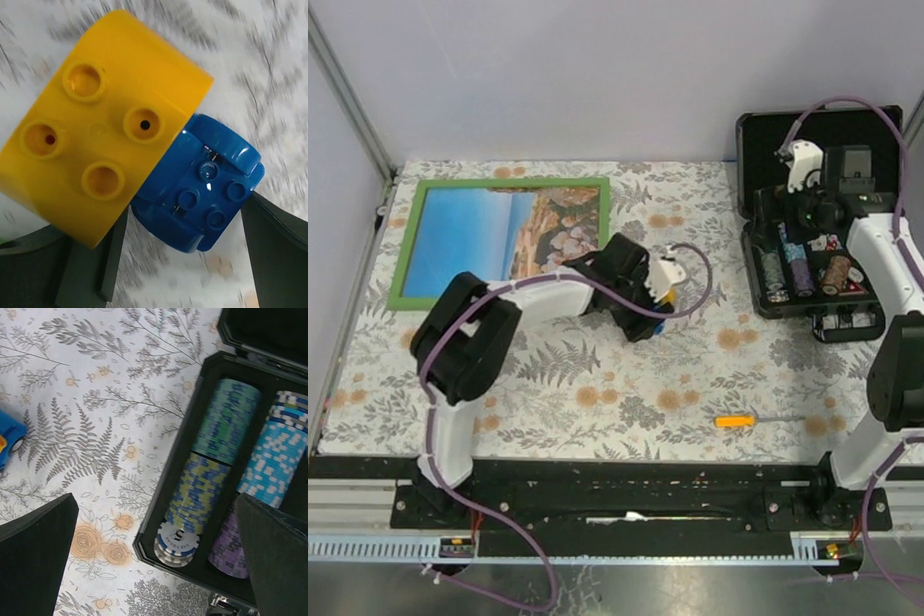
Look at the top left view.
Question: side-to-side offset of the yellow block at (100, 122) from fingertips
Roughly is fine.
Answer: Left 2 cm

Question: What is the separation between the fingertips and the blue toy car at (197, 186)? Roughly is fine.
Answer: 4 cm

